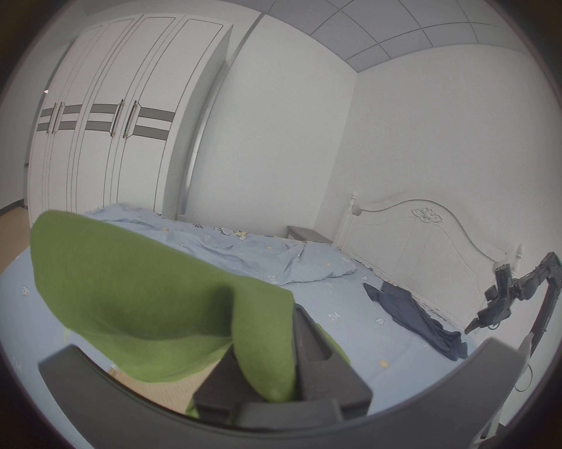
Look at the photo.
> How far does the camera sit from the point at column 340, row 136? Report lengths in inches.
67.6
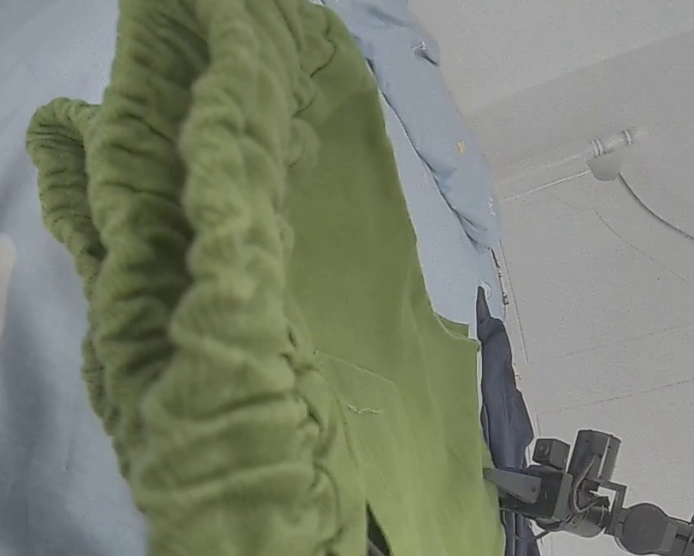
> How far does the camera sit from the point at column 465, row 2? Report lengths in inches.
56.0
